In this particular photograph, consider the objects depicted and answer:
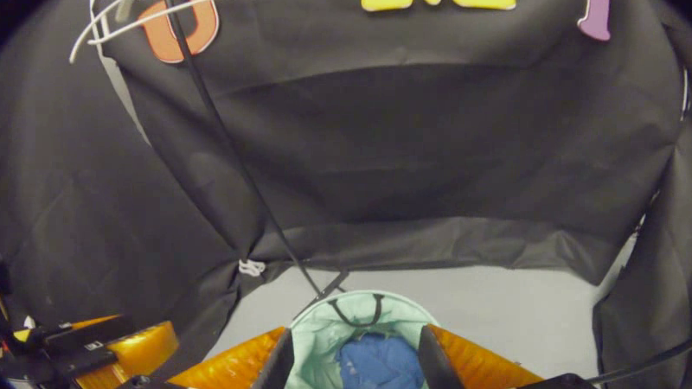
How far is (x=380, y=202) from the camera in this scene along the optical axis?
822 millimetres

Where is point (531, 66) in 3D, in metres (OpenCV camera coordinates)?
(0.420, -0.357, 0.475)

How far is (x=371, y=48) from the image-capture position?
1.751ft

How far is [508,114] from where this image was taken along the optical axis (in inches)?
22.60

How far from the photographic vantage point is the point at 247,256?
1111mm

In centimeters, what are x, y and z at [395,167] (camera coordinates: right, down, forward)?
(13.1, -8.4, 72.7)

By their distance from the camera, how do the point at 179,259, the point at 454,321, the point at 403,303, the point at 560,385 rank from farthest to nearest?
1. the point at 179,259
2. the point at 454,321
3. the point at 403,303
4. the point at 560,385

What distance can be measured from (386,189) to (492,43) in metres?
0.530

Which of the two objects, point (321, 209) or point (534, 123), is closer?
point (534, 123)

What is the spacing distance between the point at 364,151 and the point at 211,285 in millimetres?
923

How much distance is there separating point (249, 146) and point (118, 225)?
2.119 ft

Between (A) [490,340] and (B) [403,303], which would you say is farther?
(A) [490,340]

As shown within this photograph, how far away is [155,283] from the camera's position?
0.875 meters

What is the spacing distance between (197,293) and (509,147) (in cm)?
132.3

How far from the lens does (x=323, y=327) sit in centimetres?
52.1

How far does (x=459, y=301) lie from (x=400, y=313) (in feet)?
1.366

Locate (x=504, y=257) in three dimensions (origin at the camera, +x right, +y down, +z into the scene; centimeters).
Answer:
(55.3, 23.4, 83.2)

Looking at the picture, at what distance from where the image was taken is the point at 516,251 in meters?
0.811

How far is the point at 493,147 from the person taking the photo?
25.21 inches

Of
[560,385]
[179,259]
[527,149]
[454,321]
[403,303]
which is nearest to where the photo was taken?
[560,385]

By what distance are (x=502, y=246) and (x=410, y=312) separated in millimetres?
535

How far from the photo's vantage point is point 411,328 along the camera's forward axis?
1.691 ft
